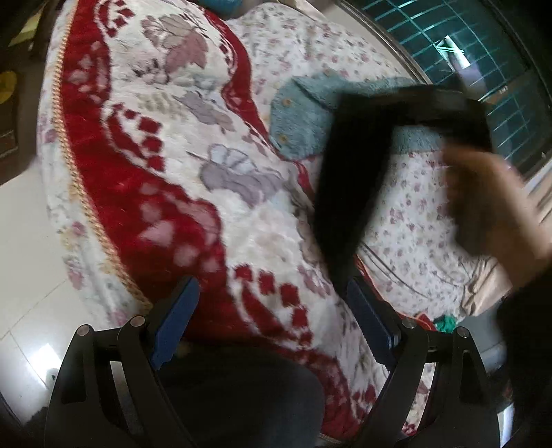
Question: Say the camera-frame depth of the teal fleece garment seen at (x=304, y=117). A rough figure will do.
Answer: Its depth is about 0.53 m.

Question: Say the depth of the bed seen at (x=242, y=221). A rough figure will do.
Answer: Its depth is about 0.24 m.

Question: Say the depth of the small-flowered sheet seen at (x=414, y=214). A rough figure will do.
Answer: Its depth is about 0.61 m.

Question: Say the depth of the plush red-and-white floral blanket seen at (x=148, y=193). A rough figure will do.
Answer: Its depth is about 0.17 m.

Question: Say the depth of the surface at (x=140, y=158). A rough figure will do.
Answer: Its depth is about 0.18 m.

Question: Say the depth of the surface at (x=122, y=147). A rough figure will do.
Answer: Its depth is about 0.17 m.

